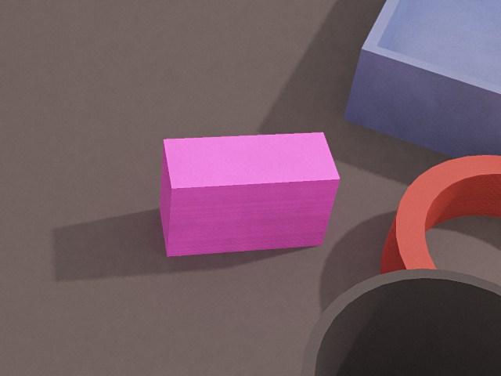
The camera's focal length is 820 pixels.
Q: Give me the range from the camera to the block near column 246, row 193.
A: 11.2 inches
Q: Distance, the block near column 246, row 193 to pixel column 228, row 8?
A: 6.4 inches
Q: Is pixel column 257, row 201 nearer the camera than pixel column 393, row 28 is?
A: yes
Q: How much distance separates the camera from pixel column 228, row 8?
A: 16.5 inches
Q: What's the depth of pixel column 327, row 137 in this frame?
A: 14.1 inches
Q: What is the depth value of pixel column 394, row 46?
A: 16.0 inches
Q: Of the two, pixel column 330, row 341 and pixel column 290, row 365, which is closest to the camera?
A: pixel column 330, row 341
